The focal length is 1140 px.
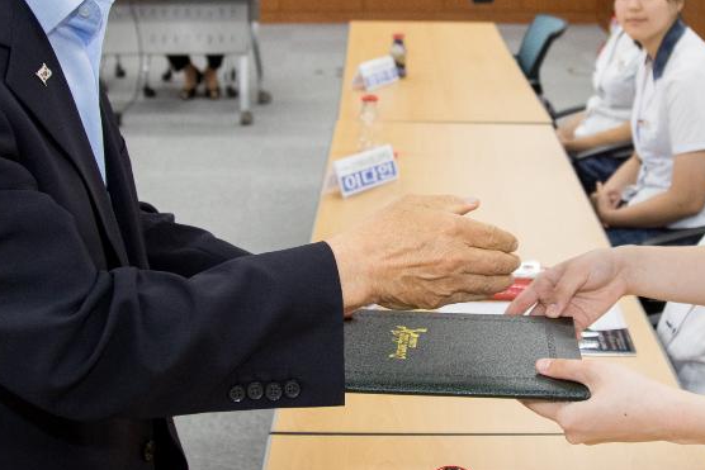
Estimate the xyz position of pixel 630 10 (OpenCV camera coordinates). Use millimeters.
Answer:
(848, -683, 3377)

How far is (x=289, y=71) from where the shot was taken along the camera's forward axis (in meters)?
8.00

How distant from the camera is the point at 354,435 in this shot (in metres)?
1.84

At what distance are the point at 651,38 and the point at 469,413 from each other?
1.91 m

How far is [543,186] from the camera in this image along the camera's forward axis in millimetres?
3097

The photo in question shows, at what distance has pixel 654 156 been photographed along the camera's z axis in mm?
3397

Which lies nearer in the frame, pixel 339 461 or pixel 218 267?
pixel 218 267

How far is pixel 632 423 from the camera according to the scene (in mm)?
1265

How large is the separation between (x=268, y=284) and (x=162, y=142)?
17.6 feet

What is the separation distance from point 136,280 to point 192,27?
5.77 meters

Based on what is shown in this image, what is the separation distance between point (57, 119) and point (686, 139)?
233cm

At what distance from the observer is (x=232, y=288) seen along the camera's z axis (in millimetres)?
1115

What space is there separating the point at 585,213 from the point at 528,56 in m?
2.58

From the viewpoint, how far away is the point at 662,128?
3.30 metres

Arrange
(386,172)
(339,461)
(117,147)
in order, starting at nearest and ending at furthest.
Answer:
(117,147) → (339,461) → (386,172)

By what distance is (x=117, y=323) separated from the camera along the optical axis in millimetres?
1055

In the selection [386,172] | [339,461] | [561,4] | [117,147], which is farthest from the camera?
[561,4]

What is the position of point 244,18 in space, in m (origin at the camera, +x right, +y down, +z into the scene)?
(-0.63, -1.26, 6.62)

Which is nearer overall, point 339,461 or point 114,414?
point 114,414

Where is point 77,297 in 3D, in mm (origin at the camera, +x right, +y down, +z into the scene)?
(-241, 53, 1045)

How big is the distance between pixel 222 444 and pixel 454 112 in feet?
4.70

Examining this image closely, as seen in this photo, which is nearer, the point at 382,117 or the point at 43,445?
the point at 43,445

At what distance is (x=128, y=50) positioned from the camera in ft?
21.9
